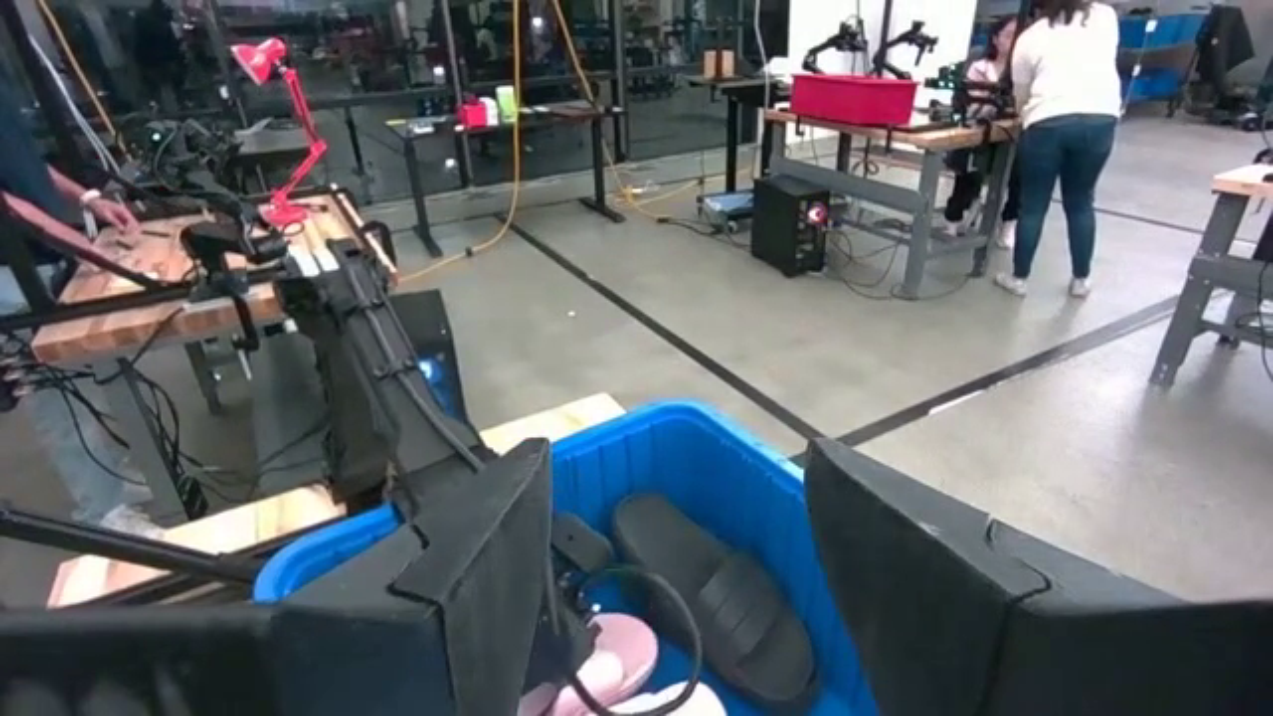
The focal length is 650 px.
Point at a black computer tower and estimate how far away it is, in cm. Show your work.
Pixel: (792, 201)
Edges: (786, 275), (792, 178)
Apparent span = sqrt((792 - 786)^2 + (275 - 178)^2) = 97 px
Real span ≈ 55.6 cm
Distance from the camera = focal length * real span / apparent span = 650 * 55.6 / 97 = 372.6 cm
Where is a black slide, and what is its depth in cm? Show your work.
Pixel: (758, 649)
Edges: (695, 620), (763, 567)
Apparent span = sqrt((763 - 695)^2 + (620 - 567)^2) = 86 px
Real span ≈ 8.3 cm
Distance from the camera = focal length * real span / apparent span = 650 * 8.3 / 86 = 62.7 cm
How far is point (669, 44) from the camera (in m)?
5.578
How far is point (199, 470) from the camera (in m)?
1.784
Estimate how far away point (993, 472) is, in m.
2.187
